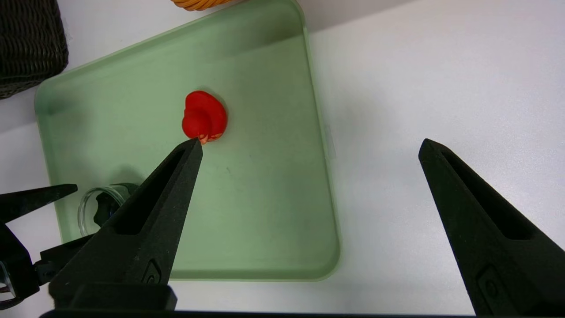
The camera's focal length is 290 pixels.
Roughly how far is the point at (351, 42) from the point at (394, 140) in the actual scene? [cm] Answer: The distance is about 9.4 centimetres.
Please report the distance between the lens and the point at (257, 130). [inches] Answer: The point at (257, 130) sits about 11.4 inches away.
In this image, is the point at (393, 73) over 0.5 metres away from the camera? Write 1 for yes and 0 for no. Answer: 0
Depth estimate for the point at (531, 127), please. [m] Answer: I'd say 0.213 metres.
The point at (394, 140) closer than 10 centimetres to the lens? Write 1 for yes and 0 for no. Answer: 0
